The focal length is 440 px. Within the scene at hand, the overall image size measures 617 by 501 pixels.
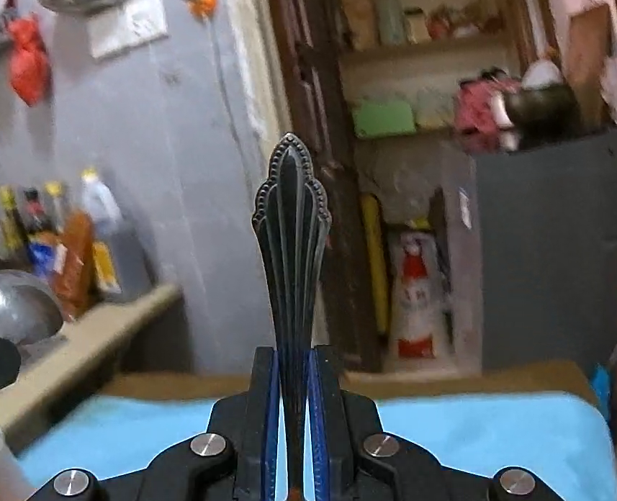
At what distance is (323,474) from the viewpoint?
0.077 m

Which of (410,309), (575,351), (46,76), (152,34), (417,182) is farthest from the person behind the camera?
(417,182)

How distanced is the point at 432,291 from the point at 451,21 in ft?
3.874

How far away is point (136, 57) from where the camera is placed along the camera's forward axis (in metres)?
0.714

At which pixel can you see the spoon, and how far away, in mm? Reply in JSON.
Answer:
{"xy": [18, 312], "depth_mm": 154}

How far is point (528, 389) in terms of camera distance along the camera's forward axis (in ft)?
1.102

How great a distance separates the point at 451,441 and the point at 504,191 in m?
0.812

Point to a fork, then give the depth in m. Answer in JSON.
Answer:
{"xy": [291, 224], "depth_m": 0.111}

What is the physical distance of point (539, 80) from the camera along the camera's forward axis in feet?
3.368

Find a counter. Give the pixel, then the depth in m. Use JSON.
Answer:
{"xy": [90, 339], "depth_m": 0.637}

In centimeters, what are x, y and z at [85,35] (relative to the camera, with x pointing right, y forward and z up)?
(-43.7, 71.9, 42.5)

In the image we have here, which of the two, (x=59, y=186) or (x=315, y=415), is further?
(x=59, y=186)

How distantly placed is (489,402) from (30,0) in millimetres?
1087

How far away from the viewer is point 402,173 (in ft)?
6.264

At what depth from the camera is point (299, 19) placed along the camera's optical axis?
1.375m

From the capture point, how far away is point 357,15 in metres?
1.763

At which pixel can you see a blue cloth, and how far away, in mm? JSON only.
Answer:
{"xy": [471, 440], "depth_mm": 303}

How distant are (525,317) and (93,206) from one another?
3.460ft

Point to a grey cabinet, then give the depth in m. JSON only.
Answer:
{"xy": [551, 253], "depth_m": 1.003}

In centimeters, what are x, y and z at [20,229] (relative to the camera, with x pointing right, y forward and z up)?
(-62.2, 81.3, 4.2)

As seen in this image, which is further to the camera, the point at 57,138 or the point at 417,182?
the point at 417,182

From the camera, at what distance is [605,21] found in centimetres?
90.4
